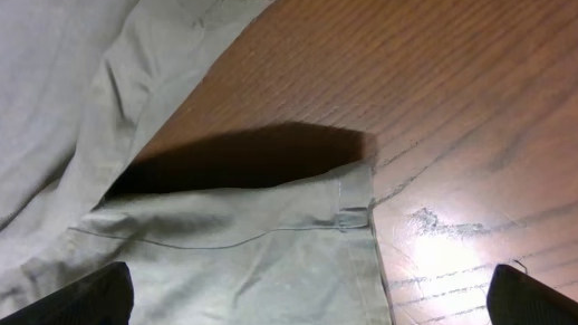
The spot at x=174, y=292 has a depth from the camera of 10.7 in.
The spot at x=181, y=296 has a depth from the camera of 10.7 in.
The spot at x=385, y=45 has a depth from the camera of 7.1 in.
The spot at x=290, y=198 has a depth from the camera of 8.9 in.
